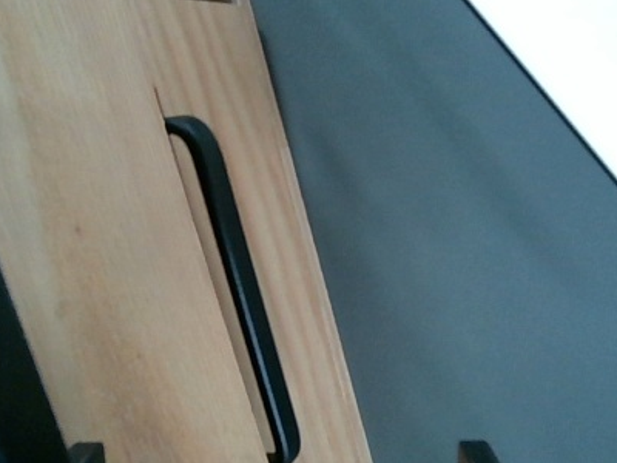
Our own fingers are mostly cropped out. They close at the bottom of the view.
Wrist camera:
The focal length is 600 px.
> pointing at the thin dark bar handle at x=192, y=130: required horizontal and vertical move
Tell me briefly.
1.6 in left and 3.5 in up should do it.
